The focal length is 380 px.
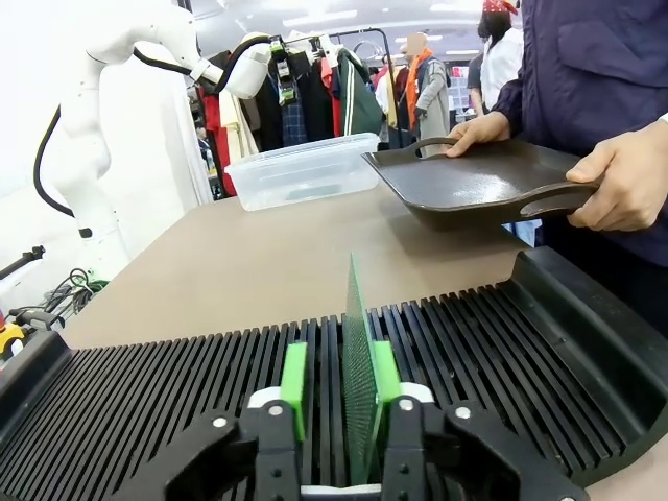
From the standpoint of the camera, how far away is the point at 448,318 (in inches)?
10.17

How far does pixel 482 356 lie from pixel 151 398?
8.59 inches

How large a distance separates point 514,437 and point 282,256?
43.8cm

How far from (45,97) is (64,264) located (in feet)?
3.496

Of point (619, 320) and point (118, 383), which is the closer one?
point (619, 320)

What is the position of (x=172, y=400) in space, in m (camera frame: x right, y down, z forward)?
(-0.107, 0.094, 0.221)

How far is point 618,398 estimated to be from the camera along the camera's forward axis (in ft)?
0.478

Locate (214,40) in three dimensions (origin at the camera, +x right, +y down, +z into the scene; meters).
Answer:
(-1.705, -3.088, 4.524)

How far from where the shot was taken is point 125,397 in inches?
9.07

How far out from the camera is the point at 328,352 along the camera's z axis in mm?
247

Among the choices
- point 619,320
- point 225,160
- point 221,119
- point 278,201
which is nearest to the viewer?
point 619,320

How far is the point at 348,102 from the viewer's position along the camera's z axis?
1.739 meters

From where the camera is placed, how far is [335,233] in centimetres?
54.9

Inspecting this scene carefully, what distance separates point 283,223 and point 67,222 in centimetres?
200.1

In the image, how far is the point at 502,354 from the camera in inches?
8.19

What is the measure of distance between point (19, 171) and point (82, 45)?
177.1 cm

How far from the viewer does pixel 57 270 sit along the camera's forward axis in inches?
78.23

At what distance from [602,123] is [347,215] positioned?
417 millimetres

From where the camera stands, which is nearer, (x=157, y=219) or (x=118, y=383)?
(x=118, y=383)

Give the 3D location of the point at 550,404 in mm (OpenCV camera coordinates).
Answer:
(112, 76, 162)

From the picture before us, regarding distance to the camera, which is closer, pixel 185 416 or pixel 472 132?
pixel 185 416

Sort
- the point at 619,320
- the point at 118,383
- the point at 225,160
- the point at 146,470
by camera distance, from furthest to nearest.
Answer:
1. the point at 225,160
2. the point at 118,383
3. the point at 619,320
4. the point at 146,470

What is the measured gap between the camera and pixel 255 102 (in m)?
1.833
